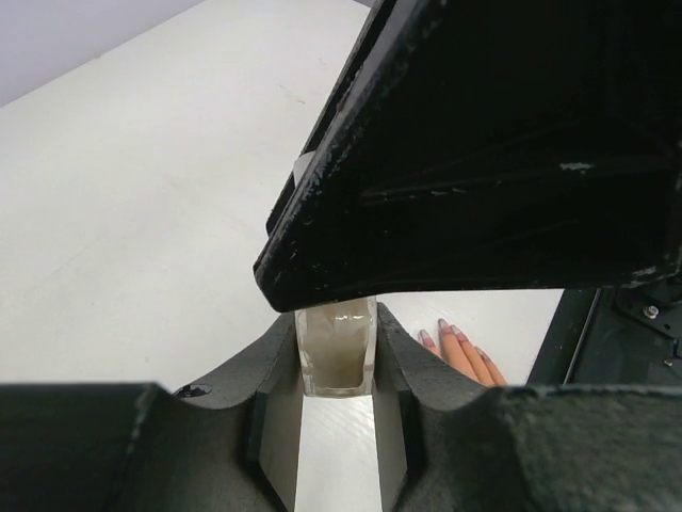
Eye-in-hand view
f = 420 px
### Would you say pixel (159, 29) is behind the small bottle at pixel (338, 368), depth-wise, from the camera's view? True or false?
True

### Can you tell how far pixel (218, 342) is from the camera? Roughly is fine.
~39 cm

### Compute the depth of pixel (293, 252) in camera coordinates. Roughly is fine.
~8 cm

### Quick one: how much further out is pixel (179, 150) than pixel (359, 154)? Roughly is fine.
~45 cm

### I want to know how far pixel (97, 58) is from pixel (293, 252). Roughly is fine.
~68 cm

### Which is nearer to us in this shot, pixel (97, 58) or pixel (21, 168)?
Pixel (21, 168)

